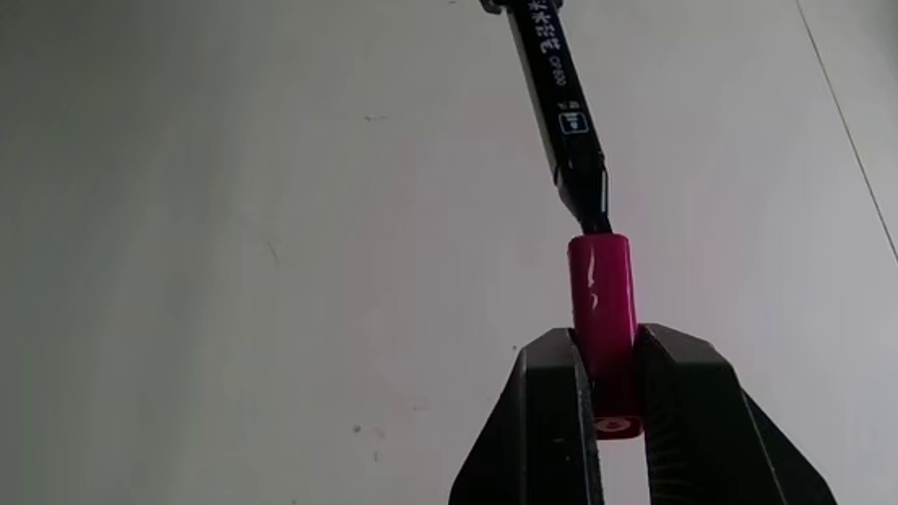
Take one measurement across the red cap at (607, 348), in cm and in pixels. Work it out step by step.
True size ~ 3.2 cm
Endpoints: (598, 234), (614, 437)
Apparent size = sqrt((614 - 598)**2 + (437 - 234)**2) = 204 px
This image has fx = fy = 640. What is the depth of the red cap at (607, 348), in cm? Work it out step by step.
Distance from the camera = focal length * true size / apparent size = 640 * 3.2 / 204 = 10.0 cm
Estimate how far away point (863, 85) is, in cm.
36.2
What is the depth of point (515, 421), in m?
0.072
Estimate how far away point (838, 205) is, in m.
0.304
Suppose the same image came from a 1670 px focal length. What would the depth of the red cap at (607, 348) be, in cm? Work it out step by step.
Distance from the camera = focal length * true size / apparent size = 1670 * 3.2 / 204 = 26.2 cm
